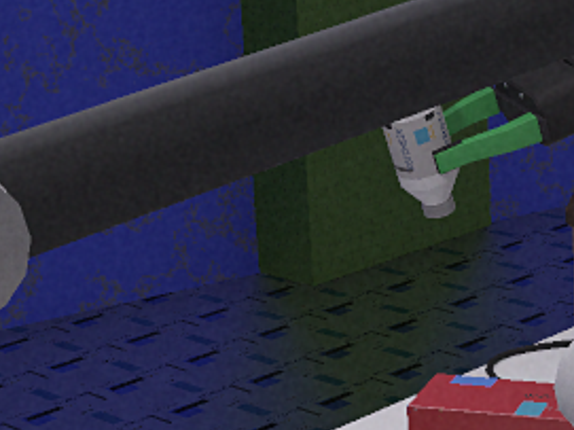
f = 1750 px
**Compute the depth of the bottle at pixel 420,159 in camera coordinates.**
about 159.0 cm

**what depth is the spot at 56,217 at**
about 78.1 cm

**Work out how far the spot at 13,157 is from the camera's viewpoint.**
about 77.8 cm

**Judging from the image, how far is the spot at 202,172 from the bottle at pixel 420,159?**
about 79.5 cm

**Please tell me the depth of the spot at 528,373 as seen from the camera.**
about 146.1 cm

